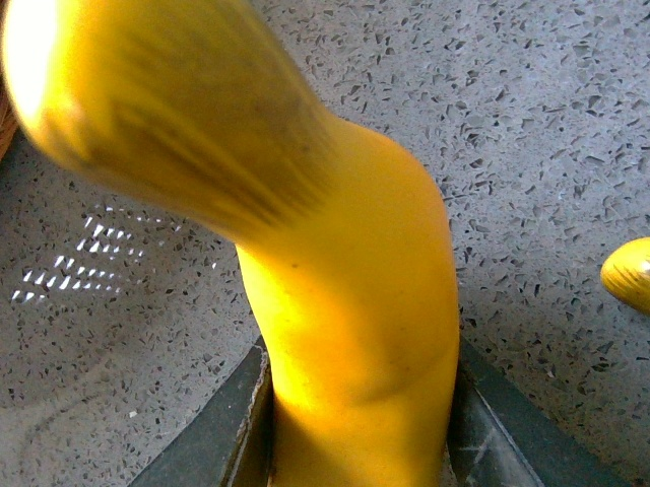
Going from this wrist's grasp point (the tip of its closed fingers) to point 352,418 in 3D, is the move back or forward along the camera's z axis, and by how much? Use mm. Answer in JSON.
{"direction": "back", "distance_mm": 35}

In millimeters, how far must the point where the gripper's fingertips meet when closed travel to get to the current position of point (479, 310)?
33

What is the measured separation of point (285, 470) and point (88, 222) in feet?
0.363

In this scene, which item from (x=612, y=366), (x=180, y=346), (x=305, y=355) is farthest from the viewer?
(x=180, y=346)

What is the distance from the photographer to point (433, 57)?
4.38 inches

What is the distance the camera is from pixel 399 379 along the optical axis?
0.207ft

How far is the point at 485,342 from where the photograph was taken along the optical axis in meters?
0.104

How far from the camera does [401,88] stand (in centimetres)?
11.3

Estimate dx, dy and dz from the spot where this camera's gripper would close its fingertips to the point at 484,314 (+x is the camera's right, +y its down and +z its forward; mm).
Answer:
(33, -5, 4)

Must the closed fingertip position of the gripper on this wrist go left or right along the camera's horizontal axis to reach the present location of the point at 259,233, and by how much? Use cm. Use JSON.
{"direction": "left", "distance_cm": 1.6}

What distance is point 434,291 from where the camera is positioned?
0.200 ft

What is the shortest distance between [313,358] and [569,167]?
0.083 metres

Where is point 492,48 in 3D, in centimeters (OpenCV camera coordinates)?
(4.5, -5.4, 10.7)

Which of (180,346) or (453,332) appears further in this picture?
(180,346)

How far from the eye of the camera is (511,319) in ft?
0.336

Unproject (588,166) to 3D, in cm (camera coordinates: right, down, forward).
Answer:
(6.5, -2.0, 9.9)

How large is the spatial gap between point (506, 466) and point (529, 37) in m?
0.102

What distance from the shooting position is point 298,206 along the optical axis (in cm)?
4.9

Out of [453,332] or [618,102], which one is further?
[618,102]

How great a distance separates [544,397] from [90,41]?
11.3 centimetres

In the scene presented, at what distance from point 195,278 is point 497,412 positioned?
94mm

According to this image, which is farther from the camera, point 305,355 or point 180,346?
point 180,346

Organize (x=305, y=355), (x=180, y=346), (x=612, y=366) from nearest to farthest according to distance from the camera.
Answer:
(x=305, y=355), (x=612, y=366), (x=180, y=346)

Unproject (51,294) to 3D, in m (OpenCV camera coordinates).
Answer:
(-0.099, 0.017, 0.145)

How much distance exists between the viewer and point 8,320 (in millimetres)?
150

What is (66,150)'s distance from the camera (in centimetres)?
3.8
